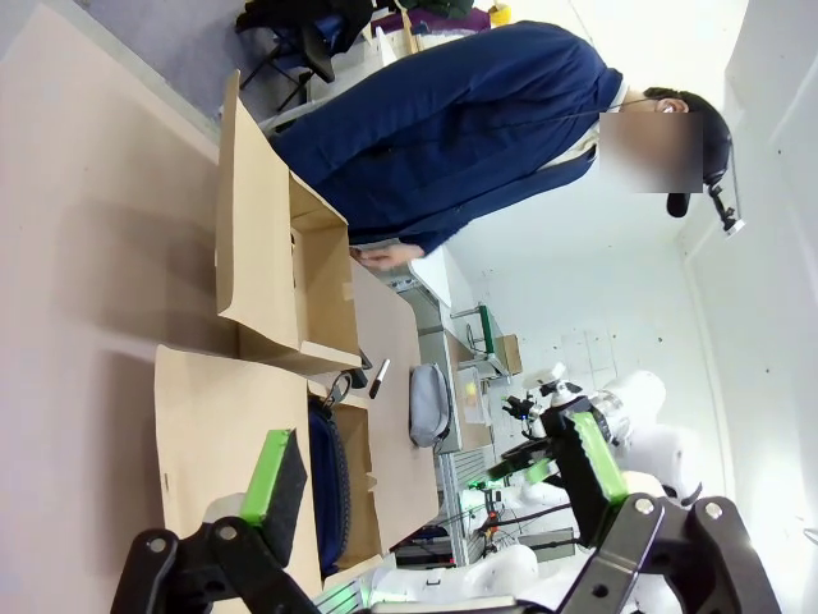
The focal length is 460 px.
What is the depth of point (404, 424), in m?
1.06
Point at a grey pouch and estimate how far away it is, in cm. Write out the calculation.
Position in the image: (430, 399)
Edge pixels: (431, 365), (431, 445)
Span in pixels = 445 − 365 = 80 px
True span ≈ 21.0 cm
Distance from the camera = focal length × true span / span in pixels = 460 × 21.0 / 80 = 120.8 cm
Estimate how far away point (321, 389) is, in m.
0.60
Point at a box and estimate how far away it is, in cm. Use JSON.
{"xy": [283, 242], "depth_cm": 51.9}
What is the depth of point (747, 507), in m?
2.62
